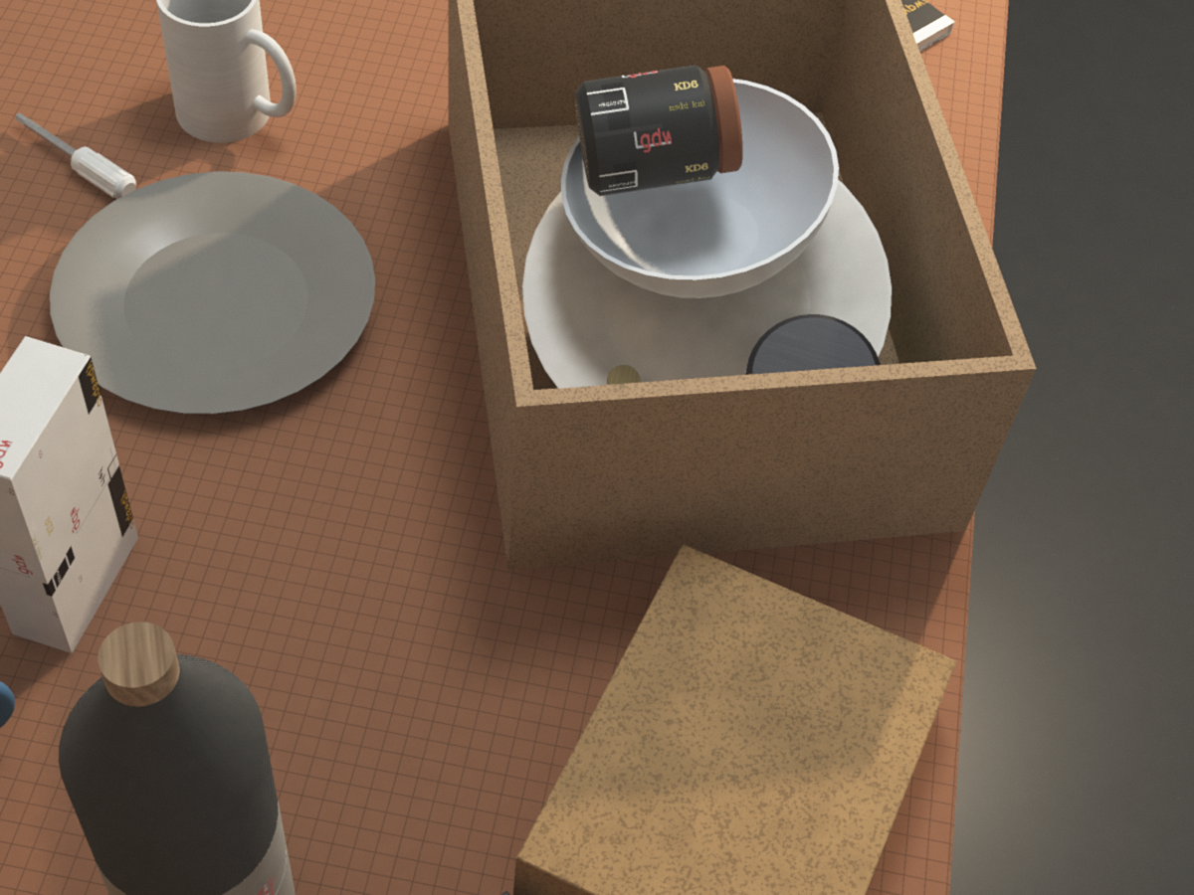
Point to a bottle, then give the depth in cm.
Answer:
[173,775], 72.8 cm

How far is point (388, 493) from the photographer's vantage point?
1.130 metres

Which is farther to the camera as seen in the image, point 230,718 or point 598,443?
point 598,443

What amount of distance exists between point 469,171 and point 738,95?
0.189m

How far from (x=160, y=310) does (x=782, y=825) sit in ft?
1.831

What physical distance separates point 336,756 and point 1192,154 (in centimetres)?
202.5

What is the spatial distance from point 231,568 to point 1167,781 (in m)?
1.319

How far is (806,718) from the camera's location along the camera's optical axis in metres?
0.989

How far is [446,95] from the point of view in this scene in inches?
53.13

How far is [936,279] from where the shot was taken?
3.708 feet

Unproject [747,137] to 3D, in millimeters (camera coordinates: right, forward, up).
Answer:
(103, 1194, 211)

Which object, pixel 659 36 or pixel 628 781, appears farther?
pixel 659 36

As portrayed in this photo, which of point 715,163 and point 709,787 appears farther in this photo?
point 715,163

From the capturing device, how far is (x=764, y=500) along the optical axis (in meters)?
1.079

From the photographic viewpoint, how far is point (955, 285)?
1.097 m

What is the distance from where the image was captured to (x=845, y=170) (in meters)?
1.312

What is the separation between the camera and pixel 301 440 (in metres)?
1.150

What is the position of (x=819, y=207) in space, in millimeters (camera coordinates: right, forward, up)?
(144, 1139, 156)

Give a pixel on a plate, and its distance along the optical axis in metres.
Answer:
(213, 291), 1.213 metres
